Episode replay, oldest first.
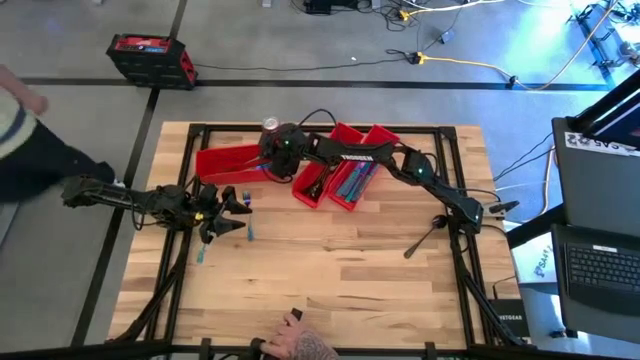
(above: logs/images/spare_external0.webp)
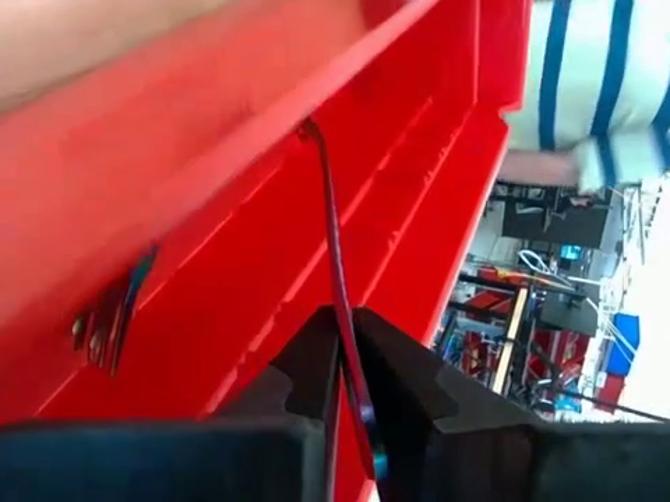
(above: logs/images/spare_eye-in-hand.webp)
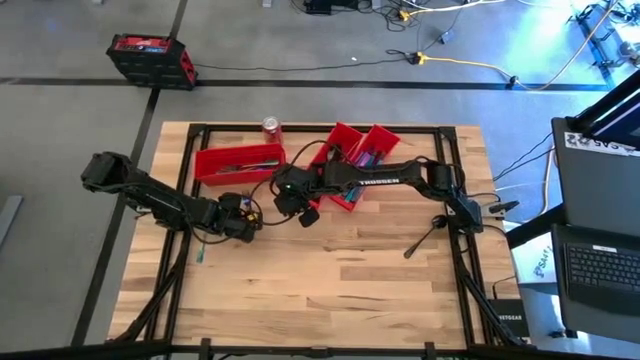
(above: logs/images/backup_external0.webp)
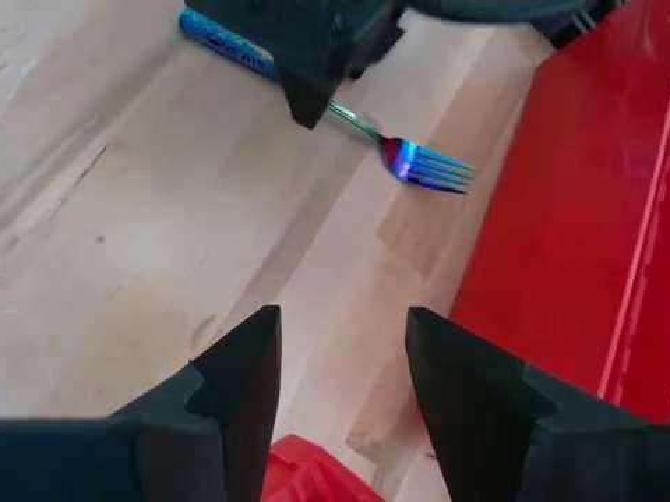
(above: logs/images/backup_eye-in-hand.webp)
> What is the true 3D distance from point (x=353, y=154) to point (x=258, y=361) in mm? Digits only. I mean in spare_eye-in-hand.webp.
128
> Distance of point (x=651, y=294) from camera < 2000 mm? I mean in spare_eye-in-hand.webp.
nope
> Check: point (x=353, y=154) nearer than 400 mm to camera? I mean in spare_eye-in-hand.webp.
yep
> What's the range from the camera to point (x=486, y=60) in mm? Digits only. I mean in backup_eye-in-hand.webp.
311
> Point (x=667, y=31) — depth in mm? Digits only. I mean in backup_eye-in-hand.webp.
236
